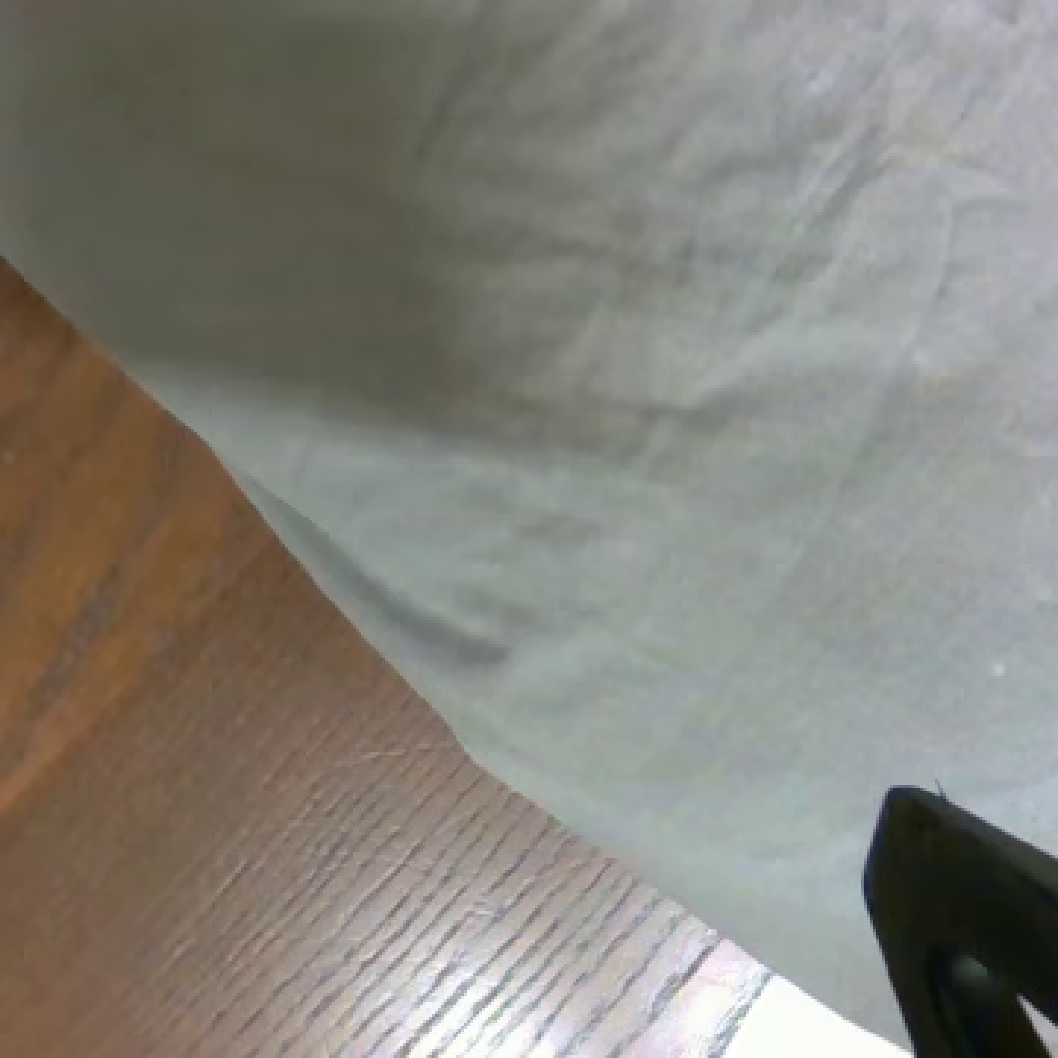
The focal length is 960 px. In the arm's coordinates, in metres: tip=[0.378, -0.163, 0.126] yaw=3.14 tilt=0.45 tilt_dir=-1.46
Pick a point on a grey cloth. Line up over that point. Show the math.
Grey cloth: pixel (736, 339)
Spot straight below the gripper: (421, 701)
Error right in the image ≈ 0.062 m
Error up in the image ≈ 0.073 m
Image right, in the arm's axes = (cos(yaw), sin(yaw)) = (cos(3.14), sin(3.14)) = (-1.000, 0.002)
Image up, in the arm's axes = (-sin(yaw), cos(yaw)) = (-0.002, -1.000)
Move = error right × image right + error up × image up = 0.062 × (-1.000, 0.002) + 0.073 × (-0.002, -1.000) = (-0.062, -0.073) m
Goal = tip + move = (0.378, -0.163) + (-0.062, -0.073) = (0.316, -0.236) m
Distance to move = √((-0.062)² + (-0.073)²) = 0.096 m
Lined up before moving (within 0.02 m)? 0.096 ≥ 0.02, so no
